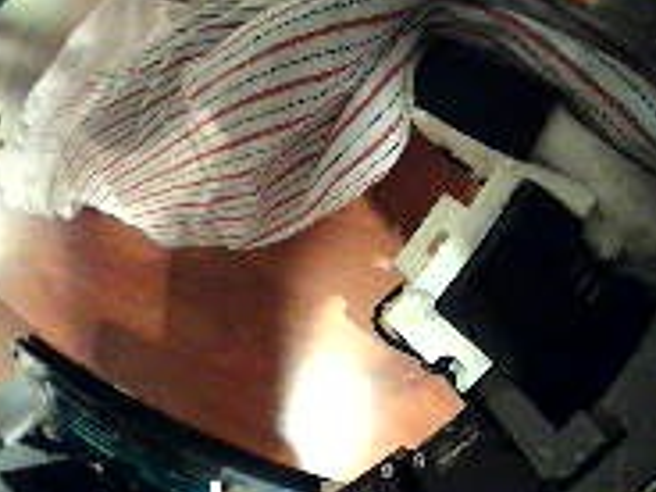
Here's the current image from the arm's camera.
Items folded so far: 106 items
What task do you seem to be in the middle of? I may be handling or folding a piece of cloth, though one picture doesn't make that certain.
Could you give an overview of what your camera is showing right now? A piece of pale cloth with red and dark stripes lies across the upper part of the view, over a smooth reddish-brown surface with a bright patch of glare. Black and white mechanical parts are on the right, and a dark curved edge runs along the lower left. The picture is blurry and looks distorted by a wide lens.
What's the straight distance from the point seen at <244, 333> over to the spot at pixel <137, 461>? No need to be exact. 359 mm
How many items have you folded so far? 106 items
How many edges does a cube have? 12 edges
Between the point seen at <244, 333> and the spot at pixel <137, 461>, which is at greater depth? the spot at pixel <137, 461>
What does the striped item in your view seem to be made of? It seems to be made of soft woven fabric.
